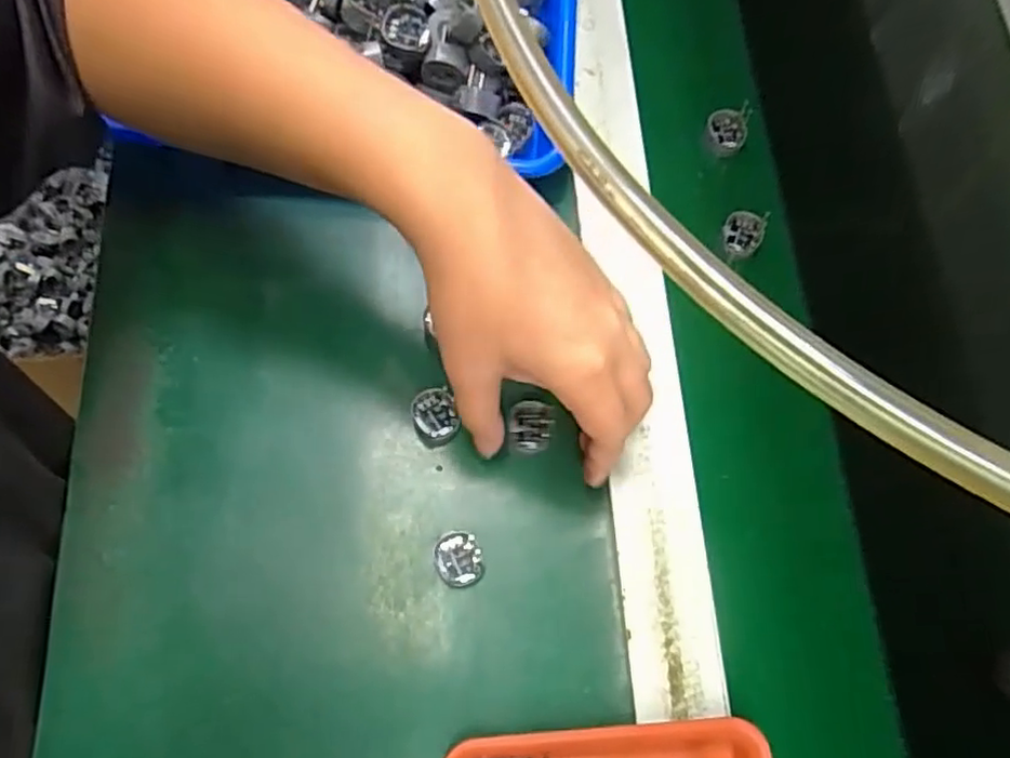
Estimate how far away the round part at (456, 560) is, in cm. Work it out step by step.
Edges: (459, 531), (459, 589)
Real size ≈ 3.1 cm
Apparent size = 589 - 531 = 58 px
Focal length ≈ 680 px
Distance = focal length * real size / apparent size = 680 * 3.1 / 58 = 36.3 cm
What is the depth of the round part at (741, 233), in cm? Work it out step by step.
Edges: (743, 210), (743, 261)
Real size ≈ 3.3 cm
Apparent size = 261 - 210 = 51 px
Distance = focal length * real size / apparent size = 680 * 3.3 / 51 = 44.0 cm
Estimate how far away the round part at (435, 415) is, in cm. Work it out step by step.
Edges: (435, 387), (435, 444)
Real size ≈ 3.2 cm
Apparent size = 444 - 387 = 57 px
Distance = focal length * real size / apparent size = 680 * 3.2 / 57 = 38.2 cm
